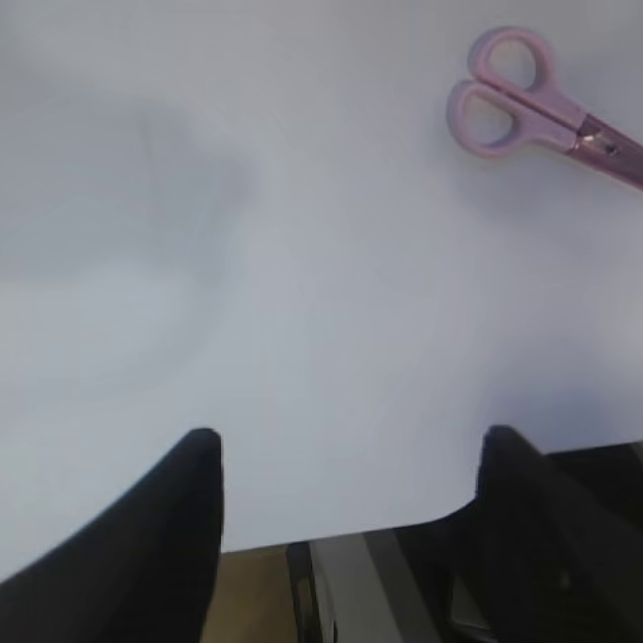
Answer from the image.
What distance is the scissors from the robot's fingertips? 21.5 centimeters.
